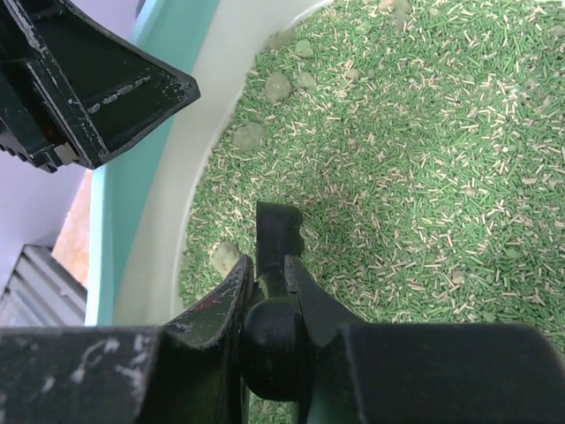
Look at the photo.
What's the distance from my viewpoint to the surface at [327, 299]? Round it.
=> Close to 9cm.
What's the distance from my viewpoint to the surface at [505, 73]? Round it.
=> Close to 24cm.
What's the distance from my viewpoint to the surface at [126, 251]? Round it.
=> Close to 26cm.
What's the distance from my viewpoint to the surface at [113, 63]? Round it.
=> Close to 17cm.
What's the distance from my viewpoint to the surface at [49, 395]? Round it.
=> Close to 3cm.
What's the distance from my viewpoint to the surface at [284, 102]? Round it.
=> Close to 30cm.
